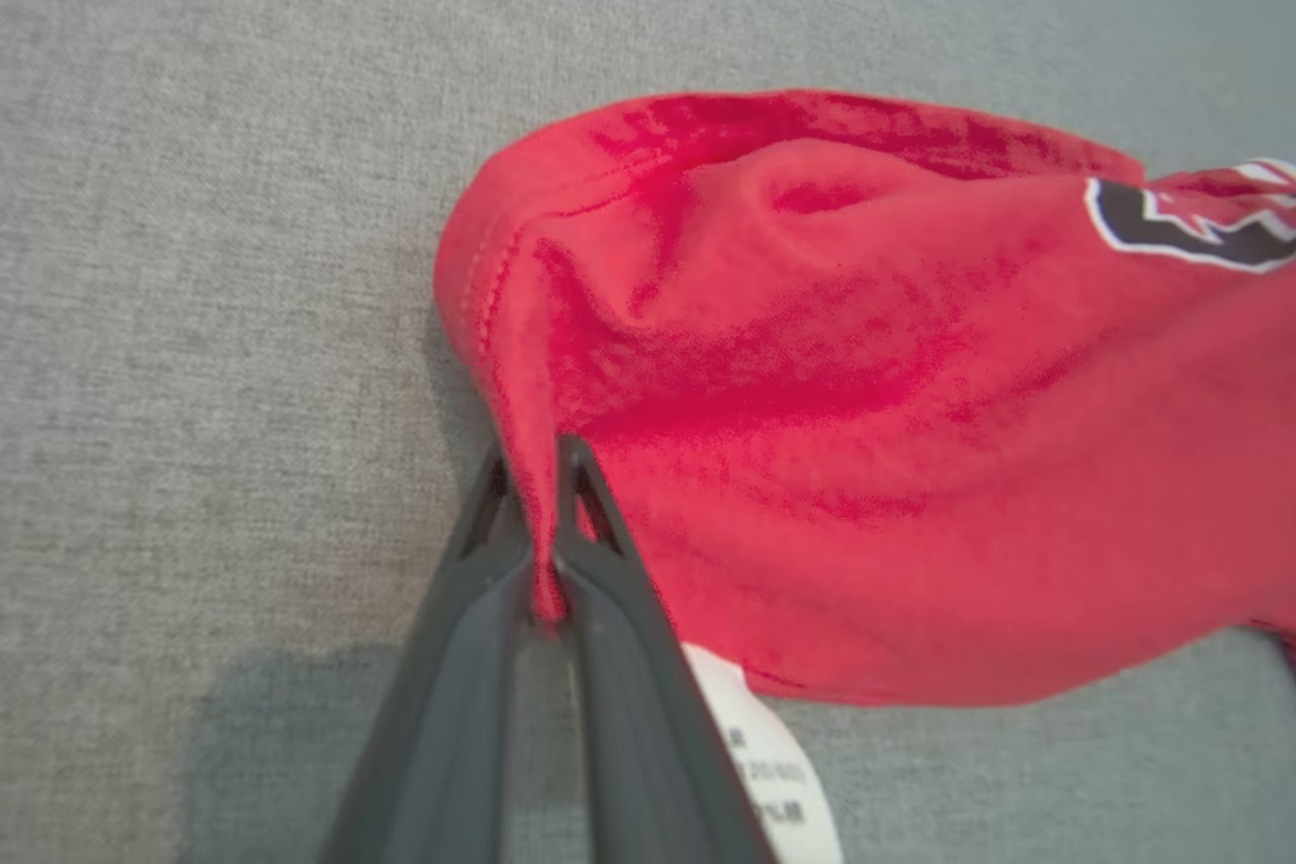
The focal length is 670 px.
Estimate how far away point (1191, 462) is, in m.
0.143
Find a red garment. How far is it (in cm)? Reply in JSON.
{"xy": [986, 387], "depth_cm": 13.7}
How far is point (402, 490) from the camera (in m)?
0.110
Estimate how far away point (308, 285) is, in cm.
11.6
